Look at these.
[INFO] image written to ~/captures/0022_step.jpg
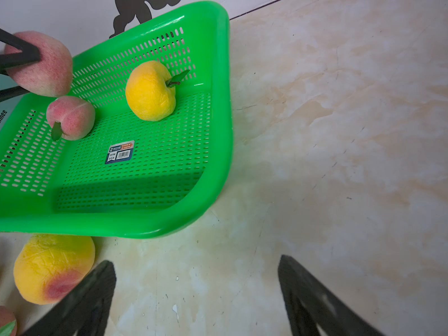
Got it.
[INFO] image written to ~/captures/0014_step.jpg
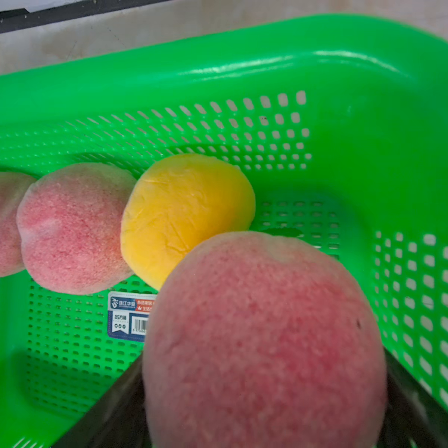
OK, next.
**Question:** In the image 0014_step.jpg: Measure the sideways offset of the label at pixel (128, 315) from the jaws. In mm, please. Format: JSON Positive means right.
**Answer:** {"right_mm": -109}

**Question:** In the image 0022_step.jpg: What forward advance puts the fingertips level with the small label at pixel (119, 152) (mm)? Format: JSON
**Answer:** {"estimate_mm": 225}

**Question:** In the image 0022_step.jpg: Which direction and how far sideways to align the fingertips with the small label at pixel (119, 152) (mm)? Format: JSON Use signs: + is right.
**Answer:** {"right_mm": -131}

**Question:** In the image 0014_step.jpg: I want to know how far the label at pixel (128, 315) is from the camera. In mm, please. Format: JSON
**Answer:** {"estimate_mm": 204}

